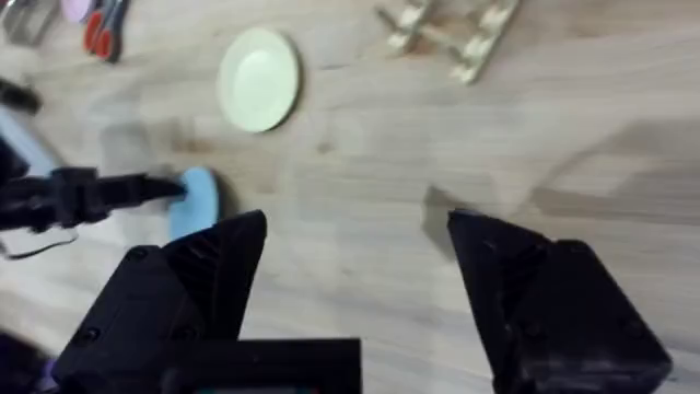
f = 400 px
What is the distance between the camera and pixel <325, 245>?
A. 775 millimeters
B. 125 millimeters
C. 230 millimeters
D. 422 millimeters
D
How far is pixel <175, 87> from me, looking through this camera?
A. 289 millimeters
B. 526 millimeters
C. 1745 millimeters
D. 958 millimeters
B
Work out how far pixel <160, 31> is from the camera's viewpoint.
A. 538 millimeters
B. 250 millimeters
A
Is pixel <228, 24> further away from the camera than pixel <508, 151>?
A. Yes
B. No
A
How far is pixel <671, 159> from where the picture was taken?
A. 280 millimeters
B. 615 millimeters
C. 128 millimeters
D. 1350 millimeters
A
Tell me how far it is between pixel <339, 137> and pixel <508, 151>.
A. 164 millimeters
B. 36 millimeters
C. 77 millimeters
A
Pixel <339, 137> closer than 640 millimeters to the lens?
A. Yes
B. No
A
